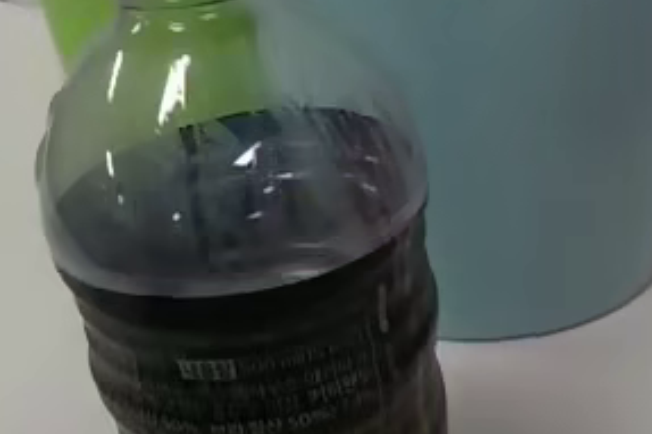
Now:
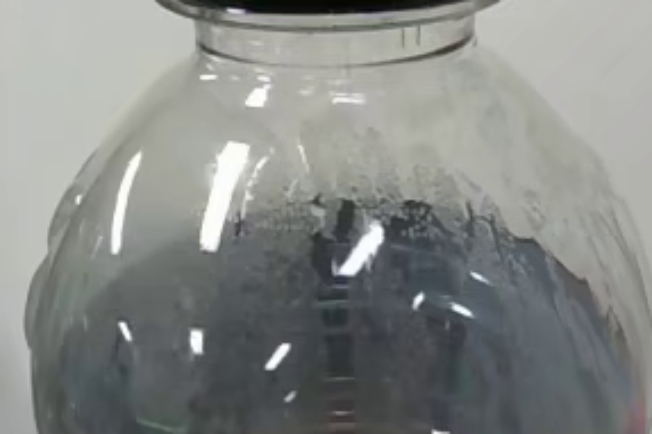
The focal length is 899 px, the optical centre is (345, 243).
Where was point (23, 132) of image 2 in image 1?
out of view
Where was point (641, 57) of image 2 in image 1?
out of view
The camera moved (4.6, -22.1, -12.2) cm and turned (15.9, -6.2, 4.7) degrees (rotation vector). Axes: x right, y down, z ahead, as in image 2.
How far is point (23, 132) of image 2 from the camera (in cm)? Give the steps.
Match in image 1: out of view, so can't triangulate
Estimated depth ≈ 76.3 cm
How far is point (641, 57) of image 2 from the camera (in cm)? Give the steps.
Match in image 1: out of view, so can't triangulate
Estimated depth ≈ 35.5 cm
